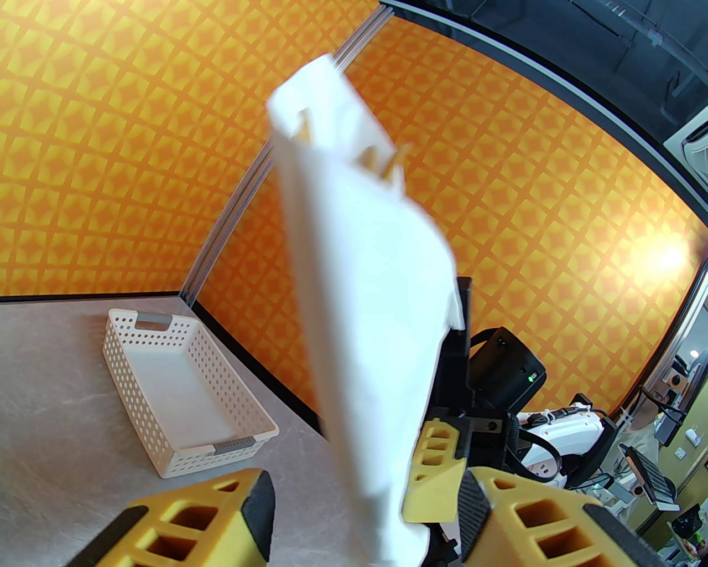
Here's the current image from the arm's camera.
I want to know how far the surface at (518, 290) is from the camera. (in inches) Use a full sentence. The scene depth at the surface at (518, 290) is 27.2 inches.
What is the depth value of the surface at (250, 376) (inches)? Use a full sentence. Along the camera's viewing axis, the surface at (250, 376) is 30.8 inches out.
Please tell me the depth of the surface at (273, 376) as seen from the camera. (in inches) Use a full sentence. Relative to the camera, the surface at (273, 376) sits at a depth of 33.9 inches.
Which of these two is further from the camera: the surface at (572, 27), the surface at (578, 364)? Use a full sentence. Of the surface at (572, 27) and the surface at (578, 364), the camera is farther from the surface at (572, 27).
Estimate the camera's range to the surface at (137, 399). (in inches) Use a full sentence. The surface at (137, 399) sits 17.1 inches from the camera.
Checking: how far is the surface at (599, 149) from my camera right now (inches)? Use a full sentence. The camera sees the surface at (599, 149) at a depth of 24.4 inches.
